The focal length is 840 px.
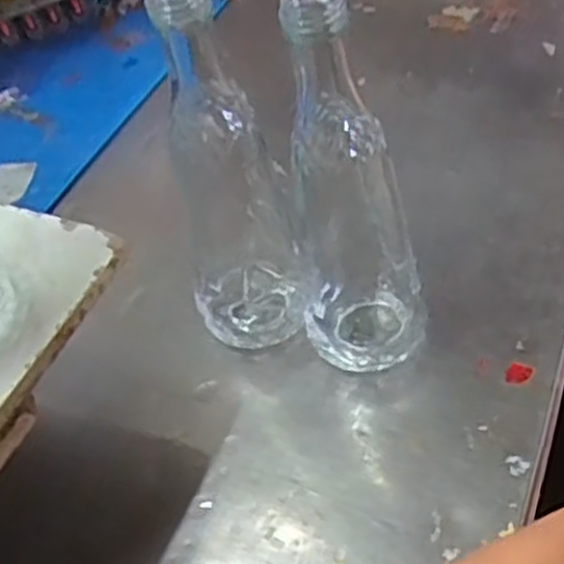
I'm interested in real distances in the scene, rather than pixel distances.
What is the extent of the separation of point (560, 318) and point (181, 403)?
0.726 feet

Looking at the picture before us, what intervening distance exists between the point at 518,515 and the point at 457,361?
0.322 ft

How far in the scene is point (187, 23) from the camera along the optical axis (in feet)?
1.210

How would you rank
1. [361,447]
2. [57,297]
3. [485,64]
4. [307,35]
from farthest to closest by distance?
1. [485,64]
2. [361,447]
3. [57,297]
4. [307,35]

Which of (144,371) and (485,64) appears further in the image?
(485,64)

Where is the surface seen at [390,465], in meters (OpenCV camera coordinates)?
(0.055, 0.094, 0.425)

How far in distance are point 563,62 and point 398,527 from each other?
0.414 m

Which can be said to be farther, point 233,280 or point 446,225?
point 446,225

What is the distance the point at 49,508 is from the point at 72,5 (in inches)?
16.95

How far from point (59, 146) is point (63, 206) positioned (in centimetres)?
6.5

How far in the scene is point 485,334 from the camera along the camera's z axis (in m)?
0.473

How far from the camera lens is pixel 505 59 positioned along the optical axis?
65.3cm

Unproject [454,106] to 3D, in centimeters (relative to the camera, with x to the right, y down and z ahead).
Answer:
(12.8, -13.0, 61.1)

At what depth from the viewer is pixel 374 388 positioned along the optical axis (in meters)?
0.461

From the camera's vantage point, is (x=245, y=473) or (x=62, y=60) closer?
(x=245, y=473)

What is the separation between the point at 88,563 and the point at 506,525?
42.8 centimetres

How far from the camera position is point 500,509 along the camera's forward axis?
0.397 metres

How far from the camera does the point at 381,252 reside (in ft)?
1.533

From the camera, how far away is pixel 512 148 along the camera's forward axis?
22.71 inches

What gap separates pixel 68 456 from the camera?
71.2 centimetres

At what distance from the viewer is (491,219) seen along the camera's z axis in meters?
0.534

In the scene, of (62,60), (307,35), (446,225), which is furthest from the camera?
(62,60)

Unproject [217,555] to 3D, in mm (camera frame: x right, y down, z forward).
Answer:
(-31, 132, 408)
